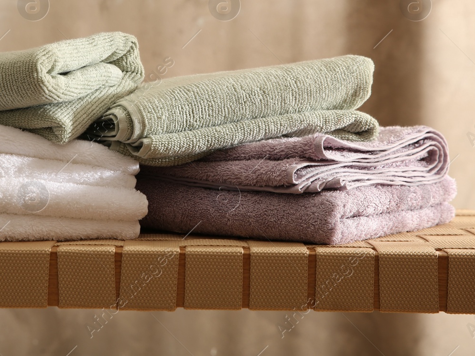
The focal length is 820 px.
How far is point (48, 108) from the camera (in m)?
0.766
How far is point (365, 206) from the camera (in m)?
0.785
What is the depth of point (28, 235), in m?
0.766
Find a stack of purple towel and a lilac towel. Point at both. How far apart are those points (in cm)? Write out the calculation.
Stack of purple towel: pixel (307, 188), depth ≈ 76.2 cm
Lilac towel: pixel (297, 211), depth ≈ 76.1 cm
Difference across the image ≈ 2.4 cm
Depth difference = 76.2 − 76.1 = 0.1 cm
Straight-line distance = √(difference across the image² + depth difference²) = √(2.4² + 0.1²) = 2.4 cm
